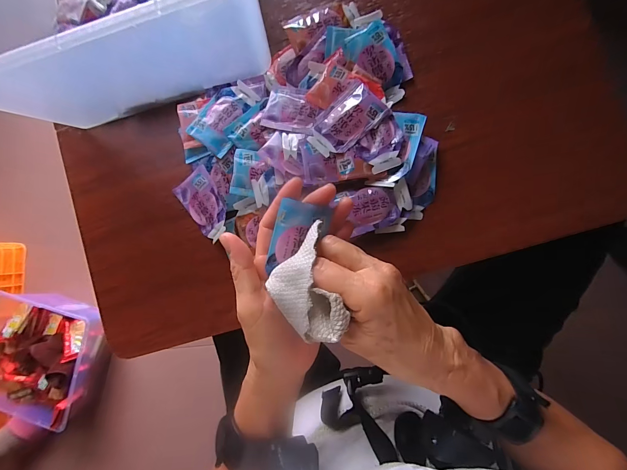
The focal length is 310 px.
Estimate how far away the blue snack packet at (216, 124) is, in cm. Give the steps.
Edge pixels: (241, 98), (203, 145)
True size ~ 6.4 cm
Size in the image = sqrt((241 - 203)**2 + (145 - 98)**2) = 60 px
Distance from the camera = focal length * true size / size in the image = 310 * 6.4 / 60 = 33.1 cm
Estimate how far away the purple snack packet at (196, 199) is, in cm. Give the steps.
Edge pixels: (187, 178), (224, 230)
True size ~ 7.0 cm
Size in the image = sqrt((224 - 187)**2 + (230 - 178)**2) = 64 px
Distance from the camera = focal length * true size / size in the image = 310 * 7.0 / 64 = 33.9 cm
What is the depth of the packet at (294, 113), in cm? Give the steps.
Edge pixels: (268, 98), (321, 111)
True size ~ 5.6 cm
Size in the image = sqrt((321 - 268)**2 + (111 - 98)**2) = 55 px
Distance from the camera = focal length * true size / size in the image = 310 * 5.6 / 55 = 31.6 cm
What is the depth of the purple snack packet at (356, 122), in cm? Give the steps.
Edge pixels: (322, 143), (375, 96)
True size ~ 7.1 cm
Size in the image = sqrt((375 - 322)**2 + (143 - 96)**2) = 71 px
Distance from the camera = focal length * true size / size in the image = 310 * 7.1 / 71 = 31.0 cm
